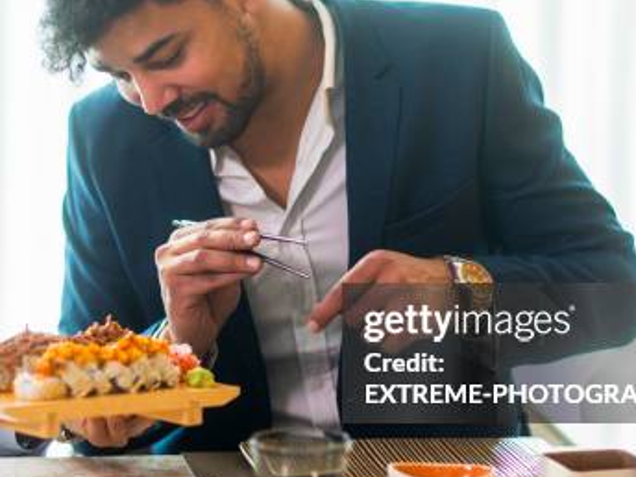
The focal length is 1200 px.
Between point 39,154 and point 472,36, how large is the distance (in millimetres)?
1156

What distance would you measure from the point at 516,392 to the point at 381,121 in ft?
1.85

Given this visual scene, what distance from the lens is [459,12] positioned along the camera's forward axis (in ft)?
7.07

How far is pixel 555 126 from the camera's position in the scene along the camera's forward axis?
2.08 meters

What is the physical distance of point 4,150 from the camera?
2765 mm

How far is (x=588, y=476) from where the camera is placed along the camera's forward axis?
1292 millimetres

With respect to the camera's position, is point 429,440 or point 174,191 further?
point 174,191

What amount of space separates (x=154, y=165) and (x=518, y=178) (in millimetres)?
623

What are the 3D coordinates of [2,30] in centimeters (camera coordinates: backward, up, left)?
(-274, 48, 73)

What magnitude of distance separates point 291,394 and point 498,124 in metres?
0.58

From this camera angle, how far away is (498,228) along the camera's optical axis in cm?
211

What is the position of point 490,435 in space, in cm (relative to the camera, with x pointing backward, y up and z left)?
(-203, -33, -29)

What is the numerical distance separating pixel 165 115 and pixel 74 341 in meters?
0.49

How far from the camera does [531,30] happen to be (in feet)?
10.3

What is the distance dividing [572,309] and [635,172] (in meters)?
1.43

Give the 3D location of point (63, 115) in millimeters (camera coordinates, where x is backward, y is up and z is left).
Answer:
(-2791, 290, 599)

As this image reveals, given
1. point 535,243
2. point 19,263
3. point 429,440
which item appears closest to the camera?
point 429,440

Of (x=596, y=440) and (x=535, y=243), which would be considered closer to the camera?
(x=535, y=243)

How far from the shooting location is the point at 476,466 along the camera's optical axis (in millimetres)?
1373

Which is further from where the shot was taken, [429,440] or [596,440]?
[596,440]

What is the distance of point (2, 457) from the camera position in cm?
165

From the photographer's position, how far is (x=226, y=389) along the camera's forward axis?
1583 millimetres

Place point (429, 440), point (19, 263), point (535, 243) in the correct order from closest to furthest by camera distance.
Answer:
point (429, 440) < point (535, 243) < point (19, 263)
